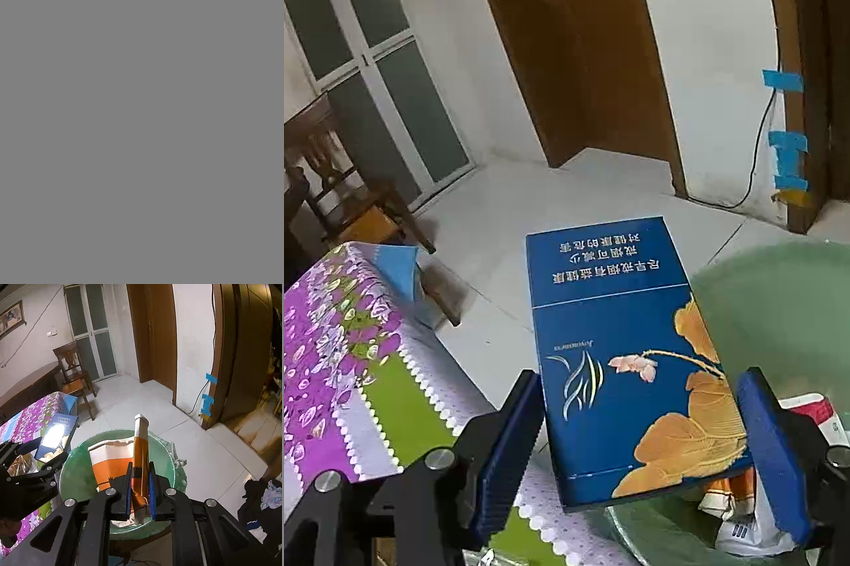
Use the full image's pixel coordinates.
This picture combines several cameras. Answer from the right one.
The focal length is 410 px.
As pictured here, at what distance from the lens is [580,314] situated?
131 millimetres

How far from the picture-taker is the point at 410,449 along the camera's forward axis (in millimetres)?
221

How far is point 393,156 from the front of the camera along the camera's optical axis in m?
2.176

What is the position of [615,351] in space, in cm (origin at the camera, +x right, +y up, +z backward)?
(1.5, -2.1, -12.1)

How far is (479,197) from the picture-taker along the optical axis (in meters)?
2.191

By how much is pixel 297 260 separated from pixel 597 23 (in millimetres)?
1752

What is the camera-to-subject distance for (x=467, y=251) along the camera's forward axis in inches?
72.16

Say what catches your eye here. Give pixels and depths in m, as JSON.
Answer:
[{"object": "blue box", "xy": [620, 348], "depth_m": 0.122}, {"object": "tablecloth", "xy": [322, 348], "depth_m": 0.342}]

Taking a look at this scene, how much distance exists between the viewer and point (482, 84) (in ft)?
6.898

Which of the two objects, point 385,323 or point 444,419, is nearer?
point 444,419

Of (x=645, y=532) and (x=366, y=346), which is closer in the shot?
(x=645, y=532)

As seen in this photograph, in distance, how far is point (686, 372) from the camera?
11.4cm

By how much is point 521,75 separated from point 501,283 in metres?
1.012

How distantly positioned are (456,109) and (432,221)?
2.313 ft

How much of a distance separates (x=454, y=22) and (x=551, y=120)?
84.6cm

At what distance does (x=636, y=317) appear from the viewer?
0.128 meters

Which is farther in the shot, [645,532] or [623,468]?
[645,532]

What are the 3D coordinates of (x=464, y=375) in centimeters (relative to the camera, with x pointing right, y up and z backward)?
(-8.0, -7.0, -30.1)
